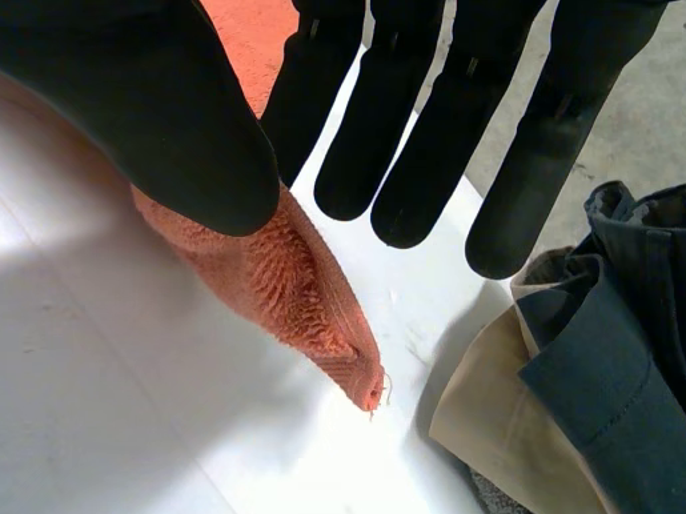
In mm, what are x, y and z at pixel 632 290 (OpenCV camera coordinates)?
(116, 14, 211)

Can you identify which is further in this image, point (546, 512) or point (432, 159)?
point (546, 512)

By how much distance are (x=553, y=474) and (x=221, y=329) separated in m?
0.16

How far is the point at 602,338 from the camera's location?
186 millimetres

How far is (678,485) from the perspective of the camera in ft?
0.57

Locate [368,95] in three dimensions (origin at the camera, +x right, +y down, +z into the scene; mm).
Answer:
(6, -41, 135)

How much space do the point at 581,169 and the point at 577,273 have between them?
40.2 cm

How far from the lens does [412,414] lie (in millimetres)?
261

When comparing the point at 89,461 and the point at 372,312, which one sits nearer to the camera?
the point at 89,461

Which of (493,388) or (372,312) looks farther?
(372,312)

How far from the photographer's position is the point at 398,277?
336 mm

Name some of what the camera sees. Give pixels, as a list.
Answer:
- towel (293, 288)

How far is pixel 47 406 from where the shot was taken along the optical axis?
139mm

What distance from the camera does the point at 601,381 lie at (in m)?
0.18

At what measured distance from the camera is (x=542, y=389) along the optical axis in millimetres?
185

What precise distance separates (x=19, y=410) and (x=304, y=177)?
213mm

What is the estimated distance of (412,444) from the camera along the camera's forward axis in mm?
248

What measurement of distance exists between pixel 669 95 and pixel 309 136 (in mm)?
548
